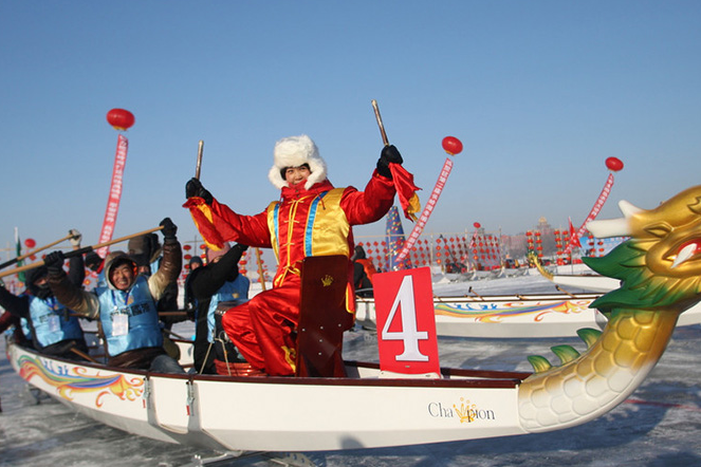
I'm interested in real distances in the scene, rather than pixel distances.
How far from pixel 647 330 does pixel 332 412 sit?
144 cm

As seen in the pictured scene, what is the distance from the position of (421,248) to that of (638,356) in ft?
71.1

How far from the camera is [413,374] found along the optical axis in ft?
9.06

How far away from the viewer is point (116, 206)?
32.1ft

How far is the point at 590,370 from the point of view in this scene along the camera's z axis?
84.4 inches

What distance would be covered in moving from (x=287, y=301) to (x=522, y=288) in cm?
1423

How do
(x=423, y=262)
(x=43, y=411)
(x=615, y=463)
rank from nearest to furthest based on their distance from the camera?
(x=615, y=463), (x=43, y=411), (x=423, y=262)

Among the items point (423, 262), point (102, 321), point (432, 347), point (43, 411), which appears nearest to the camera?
point (432, 347)

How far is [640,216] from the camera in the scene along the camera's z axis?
2096 millimetres

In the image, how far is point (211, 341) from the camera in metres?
4.31

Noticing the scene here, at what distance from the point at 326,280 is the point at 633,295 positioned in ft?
4.84

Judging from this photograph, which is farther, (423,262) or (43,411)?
(423,262)

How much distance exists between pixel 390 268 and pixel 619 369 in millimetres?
17583

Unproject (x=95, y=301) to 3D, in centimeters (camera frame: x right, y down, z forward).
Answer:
(-203, 54, 463)

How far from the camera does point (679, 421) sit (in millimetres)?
3899

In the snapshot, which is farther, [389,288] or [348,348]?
[348,348]

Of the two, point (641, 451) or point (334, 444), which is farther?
point (641, 451)

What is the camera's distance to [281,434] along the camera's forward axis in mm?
2946

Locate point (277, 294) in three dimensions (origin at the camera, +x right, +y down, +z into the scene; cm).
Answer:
(-40, 33, 316)

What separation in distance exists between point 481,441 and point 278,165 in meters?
2.32

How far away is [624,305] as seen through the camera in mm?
2104

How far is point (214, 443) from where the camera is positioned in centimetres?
338

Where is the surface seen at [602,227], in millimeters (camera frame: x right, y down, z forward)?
(938, -21, 2128)
